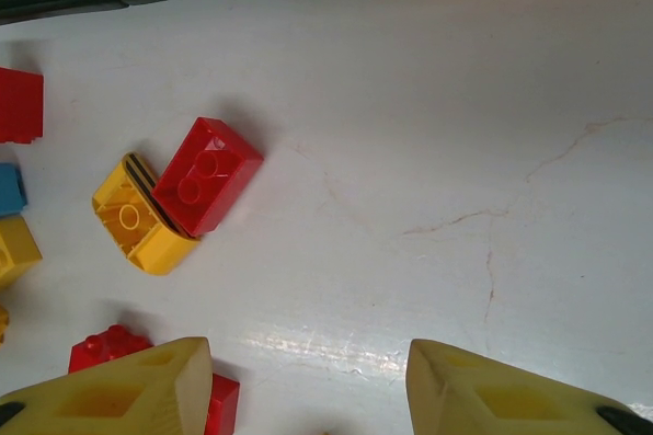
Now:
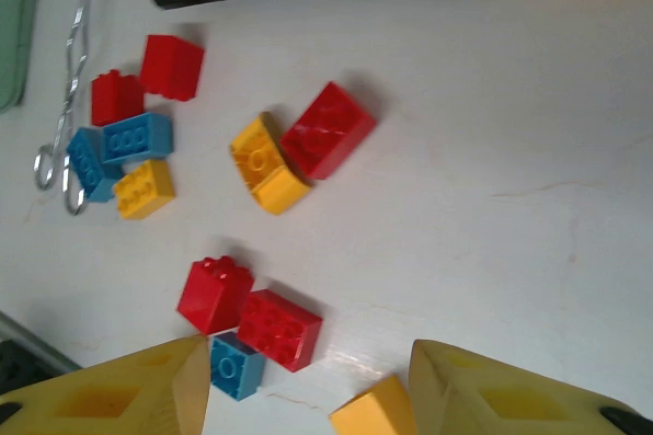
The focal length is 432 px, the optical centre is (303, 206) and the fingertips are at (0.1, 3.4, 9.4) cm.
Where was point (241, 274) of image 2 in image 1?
[138, 343]
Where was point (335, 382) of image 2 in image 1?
out of view
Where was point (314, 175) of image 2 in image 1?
[200, 228]
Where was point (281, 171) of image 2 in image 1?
[159, 228]
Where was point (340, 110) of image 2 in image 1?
[216, 149]
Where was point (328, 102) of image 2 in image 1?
[200, 142]
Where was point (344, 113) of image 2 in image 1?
[222, 153]
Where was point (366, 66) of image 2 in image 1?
[240, 89]
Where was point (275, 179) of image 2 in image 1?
[154, 238]
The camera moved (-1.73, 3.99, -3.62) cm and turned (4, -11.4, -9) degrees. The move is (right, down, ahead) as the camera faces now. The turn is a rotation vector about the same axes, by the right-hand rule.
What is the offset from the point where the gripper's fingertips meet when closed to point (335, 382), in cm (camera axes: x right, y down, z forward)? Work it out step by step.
In image 1: out of view, so can't triangulate
Estimated depth ≈ 25.9 cm
Right of the camera = (x - centre x) · depth / focal length = (335 - 303) · 25.9 / 432 = 1.9 cm
Down from the camera = (y - centre y) · depth / focal length = (382 - 206) · 25.9 / 432 = 10.6 cm
From the fingertips = (right, down, depth) - fingertips = (1.9, 10.6, 25.9) - (0.1, 3.4, 9.4) = (1.8, 7.2, 16.5) cm
Between the fingers? no
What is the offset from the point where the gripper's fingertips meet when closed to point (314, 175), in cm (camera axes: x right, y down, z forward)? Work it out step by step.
In image 1: (200, 228)
Lens distortion: small
Without the rotation = (200, 228) rotated by (-4, 11.4, 9) degrees = (283, 248)
Shift in y = 248 - 175 = 73 px
Pixels from centre = 248 - 206 = 42 px
Depth = (focal length · move down - pixels from centre · move ahead) / shift = (432 · 3.99 - 42 · (-3.62)) / 73 = (1723.68 - (-152.04)) / 73 = 1875.72 / 73 = 25.7 cm
Right of the camera = (x - centre x) · depth / focal length = (314 - 303) · 25.7 / 432 = 0.7 cm
Down from the camera = (y - centre y) · depth / focal length = (175 - 206) · 25.7 / 432 = -1.8 cm
From the fingertips = (right, down, depth) - fingertips = (0.7, -1.8, 25.7) - (0.1, 3.4, 9.4) = (0.6, -5.2, 16.3) cm
Between the fingers? no
